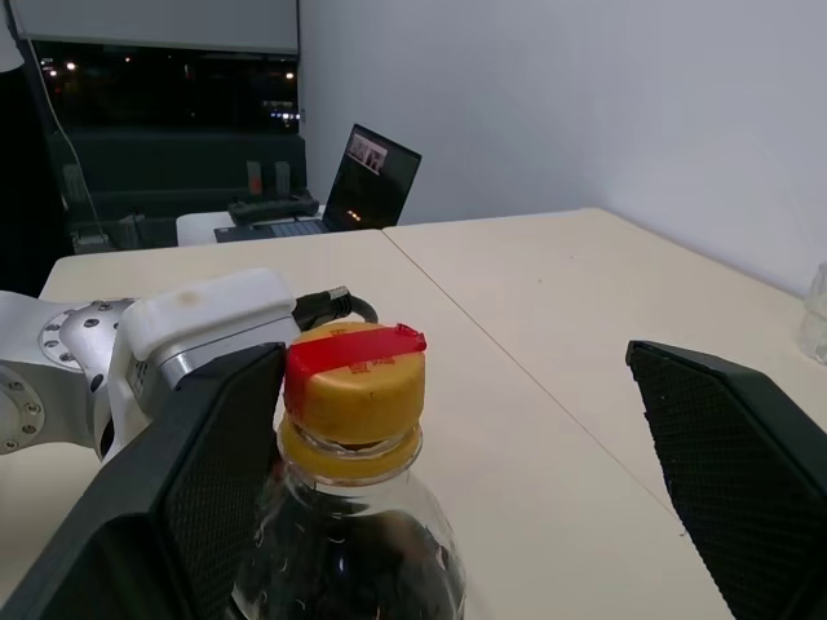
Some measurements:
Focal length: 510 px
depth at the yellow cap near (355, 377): 9.2 cm.
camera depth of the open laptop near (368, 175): 94.0 cm.
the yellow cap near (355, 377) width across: 2.7 cm.
